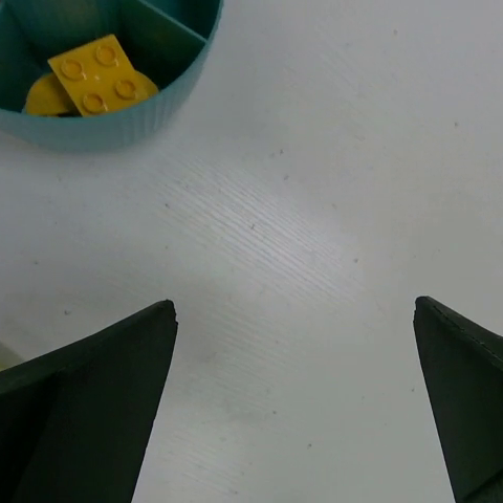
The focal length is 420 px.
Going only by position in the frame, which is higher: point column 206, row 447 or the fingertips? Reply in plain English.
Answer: The fingertips are higher in the frame.
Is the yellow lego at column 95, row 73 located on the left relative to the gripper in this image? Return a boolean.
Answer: True
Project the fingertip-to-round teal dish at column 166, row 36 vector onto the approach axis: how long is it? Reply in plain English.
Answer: Counting only the direction the gripper points, the round teal dish is ahead of the jaw tips by 11.7 centimeters.
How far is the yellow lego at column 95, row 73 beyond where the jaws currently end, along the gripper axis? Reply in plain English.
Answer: To be level with the yellow lego at column 95, row 73, the gripper must still advance 10.1 centimeters.
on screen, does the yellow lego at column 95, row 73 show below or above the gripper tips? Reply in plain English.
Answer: The yellow lego at column 95, row 73 appears above the gripper tips in the image.
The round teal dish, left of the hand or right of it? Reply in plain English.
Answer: Horizontally, the round teal dish is offset from the gripper to the left.
